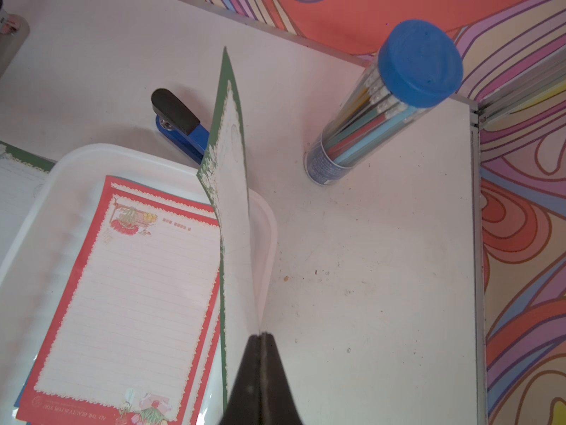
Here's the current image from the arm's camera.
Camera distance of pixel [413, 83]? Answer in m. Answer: 0.193 meters
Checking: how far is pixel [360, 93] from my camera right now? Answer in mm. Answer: 232 millimeters
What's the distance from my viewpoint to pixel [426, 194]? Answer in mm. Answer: 433 millimeters
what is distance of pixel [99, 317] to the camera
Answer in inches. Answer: 10.6 inches
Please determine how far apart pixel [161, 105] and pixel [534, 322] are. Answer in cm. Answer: 60.6 centimeters
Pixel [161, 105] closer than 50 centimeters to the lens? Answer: Yes
